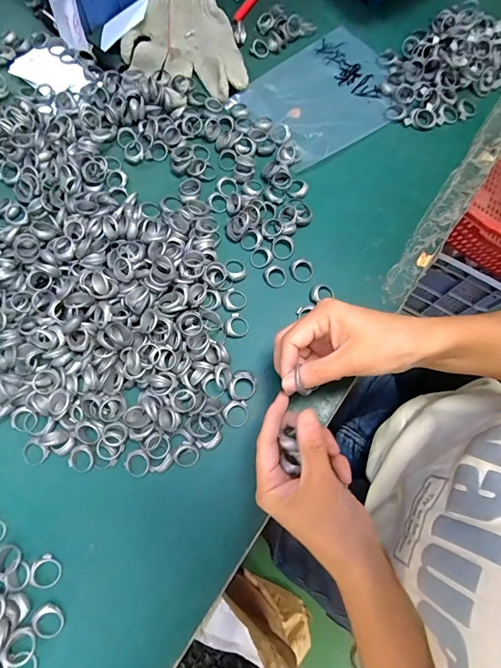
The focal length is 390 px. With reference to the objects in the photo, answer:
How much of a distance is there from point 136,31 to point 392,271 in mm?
413

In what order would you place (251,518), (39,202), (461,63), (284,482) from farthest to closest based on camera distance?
(461,63), (39,202), (251,518), (284,482)

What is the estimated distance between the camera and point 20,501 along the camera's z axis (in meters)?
0.33

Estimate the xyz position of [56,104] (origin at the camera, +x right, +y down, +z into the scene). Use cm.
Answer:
(-22.4, -26.4, 45.1)

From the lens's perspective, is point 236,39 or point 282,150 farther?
point 236,39

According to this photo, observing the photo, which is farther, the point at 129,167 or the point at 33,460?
the point at 129,167

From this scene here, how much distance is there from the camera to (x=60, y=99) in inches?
17.71

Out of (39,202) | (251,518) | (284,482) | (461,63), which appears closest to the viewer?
(284,482)

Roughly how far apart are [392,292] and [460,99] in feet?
0.87

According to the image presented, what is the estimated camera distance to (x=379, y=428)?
0.47 meters

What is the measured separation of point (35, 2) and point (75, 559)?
65.8cm

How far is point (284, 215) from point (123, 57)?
11.17 inches

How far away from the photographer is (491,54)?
1.566 ft

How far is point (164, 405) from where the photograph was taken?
350 millimetres

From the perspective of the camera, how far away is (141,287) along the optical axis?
1.162ft

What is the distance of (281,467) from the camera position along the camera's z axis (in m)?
0.30

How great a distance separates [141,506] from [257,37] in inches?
21.77

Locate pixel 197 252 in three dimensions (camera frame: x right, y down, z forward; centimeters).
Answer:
(-5.1, -7.8, 37.4)

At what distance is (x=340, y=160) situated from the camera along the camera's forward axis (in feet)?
1.41

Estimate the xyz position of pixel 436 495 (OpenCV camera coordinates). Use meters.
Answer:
(0.136, 0.118, 0.286)

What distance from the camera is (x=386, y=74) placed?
0.48m

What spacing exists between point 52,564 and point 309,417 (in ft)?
0.80

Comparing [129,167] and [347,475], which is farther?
[129,167]
